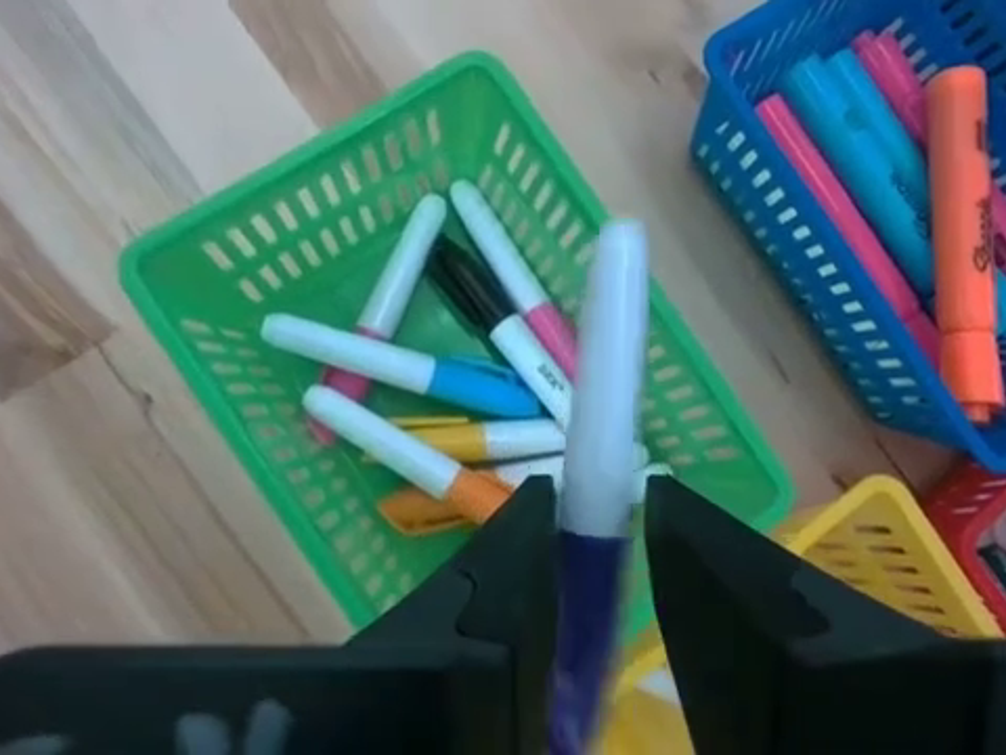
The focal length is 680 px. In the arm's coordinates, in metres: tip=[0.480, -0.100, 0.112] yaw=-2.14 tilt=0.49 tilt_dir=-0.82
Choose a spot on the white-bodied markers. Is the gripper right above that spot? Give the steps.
White-bodied markers: pixel (411, 368)
Going straight down, the gripper lands at: (600, 496)
Error right in the picture: about -0.035 m
Error up in the picture: about 0.034 m
Picture right, in the arm's axes = (cos(yaw), sin(yaw)) = (cos(-2.14), sin(-2.14)) = (-0.539, -0.842)
Picture up, in the arm's axes = (-sin(yaw), cos(yaw)) = (0.842, -0.539)
Move = error right * picture right + error up * picture up = -0.035 * (-0.539, -0.842) + 0.034 * (0.842, -0.539) = (0.047, 0.011) m
Target = tip + move = (0.480, -0.100) + (0.047, 0.011) = (0.527, -0.089) m
Distance to move = sqrt(0.047^2 + 0.011^2) = 0.048 m
Lined up (within 0.02 m)? 0.048 >= 0.02, so no
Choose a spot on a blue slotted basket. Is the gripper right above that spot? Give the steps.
Blue slotted basket: pixel (782, 200)
Going straight down, the gripper lands at: (600, 496)
Error right in the picture: about 0.078 m
Error up in the picture: about 0.086 m
Picture right, in the arm's axes = (cos(yaw), sin(yaw)) = (cos(-2.14), sin(-2.14)) = (-0.539, -0.842)
Picture up, in the arm's axes = (-sin(yaw), cos(yaw)) = (0.842, -0.539)
Move = error right * picture right + error up * picture up = 0.078 * (-0.539, -0.842) + 0.086 * (0.842, -0.539) = (0.030, -0.112) m
Target = tip + move = (0.480, -0.100) + (0.030, -0.112) = (0.510, -0.212) m
Distance to move = sqrt(0.030^2 + (-0.112)^2) = 0.116 m
Lined up (within 0.02 m)? 0.116 >= 0.02, so no
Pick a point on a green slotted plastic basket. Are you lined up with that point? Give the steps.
Green slotted plastic basket: pixel (214, 256)
Going straight down, the gripper lands at: (600, 496)
Error right in the picture: about -0.087 m
Error up in the picture: about 0.060 m
Picture right, in the arm's axes = (cos(yaw), sin(yaw)) = (cos(-2.14), sin(-2.14)) = (-0.539, -0.842)
Picture up, in the arm's axes = (-sin(yaw), cos(yaw)) = (0.842, -0.539)
Move = error right * picture right + error up * picture up = -0.087 * (-0.539, -0.842) + 0.060 * (0.842, -0.539) = (0.097, 0.041) m
Target = tip + move = (0.480, -0.100) + (0.097, 0.041) = (0.577, -0.059) m
Distance to move = sqrt(0.097^2 + 0.041^2) = 0.105 m
Lined up (within 0.02 m)? 0.105 >= 0.02, so no
